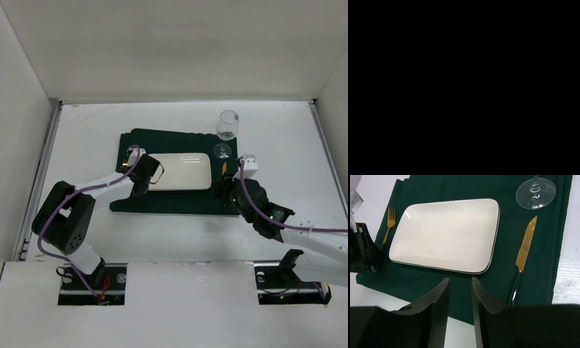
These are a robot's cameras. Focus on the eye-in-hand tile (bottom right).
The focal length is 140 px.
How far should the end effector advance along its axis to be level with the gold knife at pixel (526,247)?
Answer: 10.2 centimetres
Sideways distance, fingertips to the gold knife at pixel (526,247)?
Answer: Right: 11.4 centimetres
